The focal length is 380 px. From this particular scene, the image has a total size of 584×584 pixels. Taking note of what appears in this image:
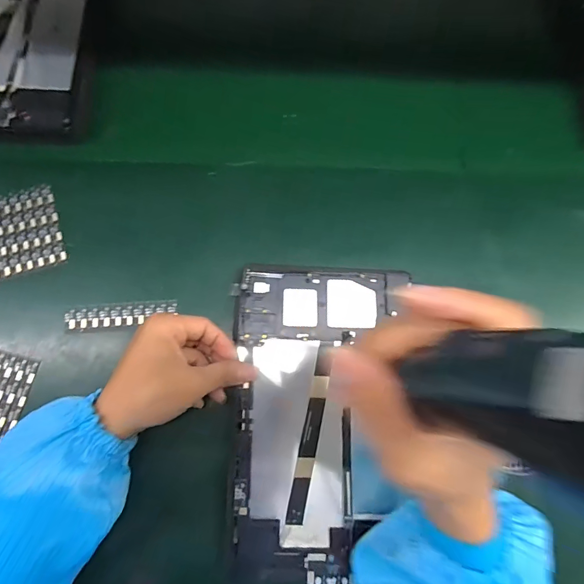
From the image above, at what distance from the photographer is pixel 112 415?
25.4cm

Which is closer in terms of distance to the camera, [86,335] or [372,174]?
[86,335]

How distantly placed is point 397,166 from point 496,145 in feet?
0.363

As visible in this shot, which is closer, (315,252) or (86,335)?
(86,335)

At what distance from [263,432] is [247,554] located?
0.289 feet

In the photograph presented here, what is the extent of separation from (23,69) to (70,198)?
0.147 meters

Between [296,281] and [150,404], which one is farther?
[296,281]

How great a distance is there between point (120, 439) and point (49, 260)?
194 millimetres

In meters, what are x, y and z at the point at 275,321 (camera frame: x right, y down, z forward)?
(-0.015, 0.026, 0.329)

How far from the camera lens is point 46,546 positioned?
23.4cm

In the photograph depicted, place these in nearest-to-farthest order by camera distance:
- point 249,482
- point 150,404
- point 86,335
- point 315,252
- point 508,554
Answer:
1. point 508,554
2. point 150,404
3. point 249,482
4. point 86,335
5. point 315,252

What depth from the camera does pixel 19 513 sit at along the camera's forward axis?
0.741 feet

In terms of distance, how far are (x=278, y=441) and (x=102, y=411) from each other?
13.8cm

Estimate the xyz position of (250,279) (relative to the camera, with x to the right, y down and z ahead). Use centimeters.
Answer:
(-3.7, -1.1, 33.2)

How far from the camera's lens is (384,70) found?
0.927m

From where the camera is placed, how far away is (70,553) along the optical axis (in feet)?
0.804

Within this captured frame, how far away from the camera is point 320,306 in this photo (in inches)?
13.18

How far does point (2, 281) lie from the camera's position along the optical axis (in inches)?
13.22

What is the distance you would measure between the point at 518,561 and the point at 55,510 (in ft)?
0.881

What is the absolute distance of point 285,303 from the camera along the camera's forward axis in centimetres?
33.4

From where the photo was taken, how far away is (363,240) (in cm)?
41.3

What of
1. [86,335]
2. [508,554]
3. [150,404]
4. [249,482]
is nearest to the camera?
[508,554]

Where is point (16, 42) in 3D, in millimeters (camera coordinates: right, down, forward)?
(-285, -258, 376)
